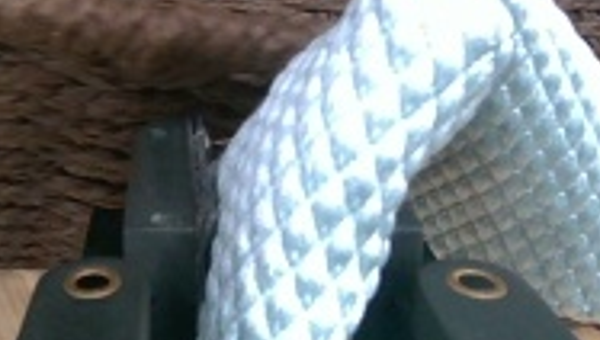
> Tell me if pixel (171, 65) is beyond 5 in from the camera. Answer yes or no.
no
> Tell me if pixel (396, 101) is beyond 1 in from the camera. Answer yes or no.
yes
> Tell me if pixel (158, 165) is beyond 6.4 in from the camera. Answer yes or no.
no
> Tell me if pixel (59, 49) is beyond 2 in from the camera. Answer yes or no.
yes
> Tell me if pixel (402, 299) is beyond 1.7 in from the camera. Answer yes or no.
yes
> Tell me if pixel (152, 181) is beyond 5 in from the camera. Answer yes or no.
no
